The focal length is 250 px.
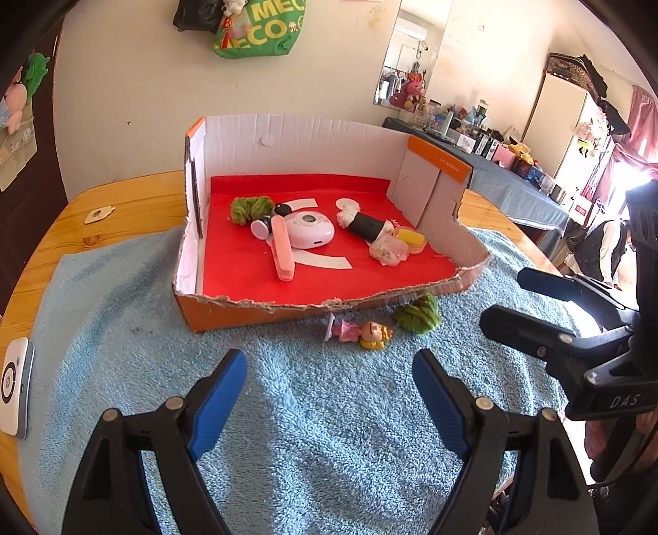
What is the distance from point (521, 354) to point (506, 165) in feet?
4.894

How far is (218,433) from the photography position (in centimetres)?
7.2

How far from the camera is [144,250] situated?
0.685ft

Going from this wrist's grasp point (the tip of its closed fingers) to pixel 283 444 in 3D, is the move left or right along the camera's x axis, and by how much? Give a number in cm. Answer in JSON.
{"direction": "left", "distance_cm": 2.6}

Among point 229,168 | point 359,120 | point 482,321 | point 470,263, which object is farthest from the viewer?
point 359,120

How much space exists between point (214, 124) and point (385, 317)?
27.7cm

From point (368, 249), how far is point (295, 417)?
0.617ft

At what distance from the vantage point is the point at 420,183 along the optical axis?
12.07 inches

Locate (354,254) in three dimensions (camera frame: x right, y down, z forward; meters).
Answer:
(0.026, -0.032, 0.257)

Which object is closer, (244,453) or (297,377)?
(244,453)

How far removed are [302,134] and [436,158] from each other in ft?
0.561

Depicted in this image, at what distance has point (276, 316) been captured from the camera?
159 millimetres

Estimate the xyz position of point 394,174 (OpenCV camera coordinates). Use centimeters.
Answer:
(10.0, -16.8, 34.7)

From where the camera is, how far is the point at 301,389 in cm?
15.6

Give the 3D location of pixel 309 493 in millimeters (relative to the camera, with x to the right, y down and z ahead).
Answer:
(-11, 120, 109)

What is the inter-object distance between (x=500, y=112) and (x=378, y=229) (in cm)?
179.8

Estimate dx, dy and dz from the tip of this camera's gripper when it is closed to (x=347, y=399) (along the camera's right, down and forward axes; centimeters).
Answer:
(1.3, 4.1, 2.6)

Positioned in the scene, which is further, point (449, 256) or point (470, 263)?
point (449, 256)

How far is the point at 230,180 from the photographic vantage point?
0.281m

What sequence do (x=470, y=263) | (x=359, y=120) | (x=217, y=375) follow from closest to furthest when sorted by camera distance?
(x=217, y=375)
(x=470, y=263)
(x=359, y=120)

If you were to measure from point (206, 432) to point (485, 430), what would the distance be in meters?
0.087

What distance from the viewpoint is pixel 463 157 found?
742 millimetres

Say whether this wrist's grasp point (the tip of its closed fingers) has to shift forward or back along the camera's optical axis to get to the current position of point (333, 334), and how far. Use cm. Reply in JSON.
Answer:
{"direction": "forward", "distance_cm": 5.7}

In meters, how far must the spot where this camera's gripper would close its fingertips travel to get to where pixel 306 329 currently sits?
0.061

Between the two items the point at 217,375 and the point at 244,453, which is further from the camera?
the point at 244,453

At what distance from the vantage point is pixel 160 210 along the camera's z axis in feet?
0.884

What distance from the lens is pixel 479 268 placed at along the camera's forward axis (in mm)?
209
